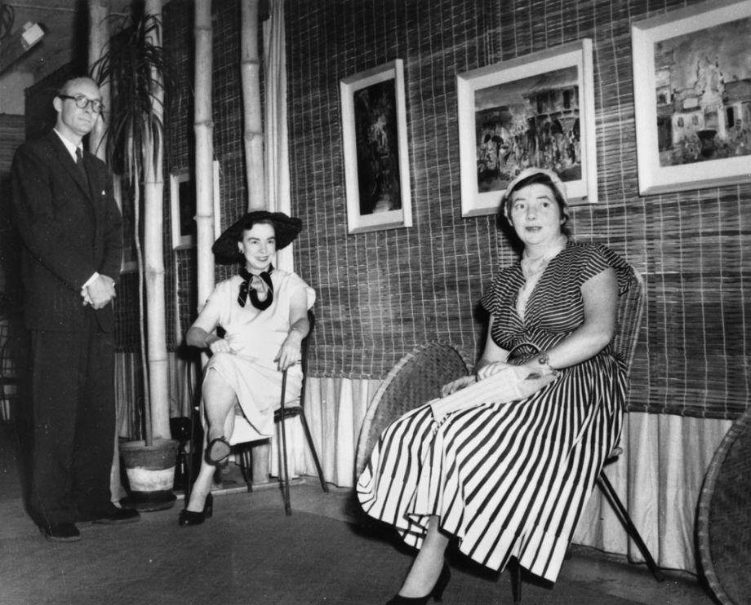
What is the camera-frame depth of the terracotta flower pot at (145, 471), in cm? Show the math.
Edges: (155, 438), (155, 511)
True span across the view ≈ 34.5 cm
Span in pixels = 511 - 438 = 73 px
Focal length ≈ 790 px
Distance from the camera = focal length × true span / span in pixels = 790 × 34.5 / 73 = 373.4 cm
